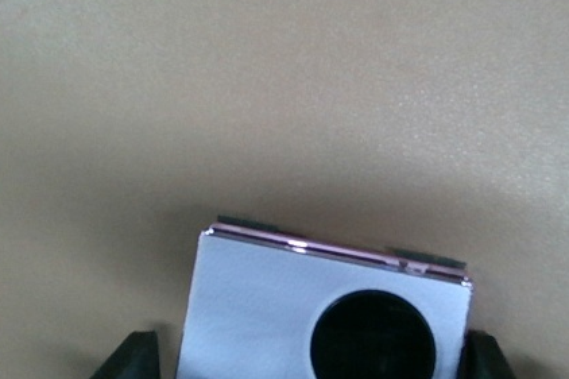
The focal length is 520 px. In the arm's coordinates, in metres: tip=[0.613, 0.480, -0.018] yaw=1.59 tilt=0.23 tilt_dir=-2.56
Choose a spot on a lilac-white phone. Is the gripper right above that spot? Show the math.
Lilac-white phone: at (328, 371)
Going straight down, the gripper lands at: (316, 347)
Error right in the image ~ 0.008 m
Error up in the image ~ 0.002 m
Image right, in the arm's axes = (cos(yaw), sin(yaw)) = (cos(1.59), sin(1.59)) = (-0.019, 1.000)
Image up, in the arm's axes = (-sin(yaw), cos(yaw)) = (-1.000, -0.019)
Move = error right * image right + error up * image up = 0.008 * (-0.019, 1.000) + 0.002 * (-1.000, -0.019) = (-0.002, 0.008) m
Goal = tip + move = (0.613, 0.480) + (-0.002, 0.008) = (0.611, 0.488) m
Distance to move = sqrt((-0.002)**2 + 0.008**2) = 0.008 m
Lined up (within 0.02 m)? 0.008 < 0.02, so yes
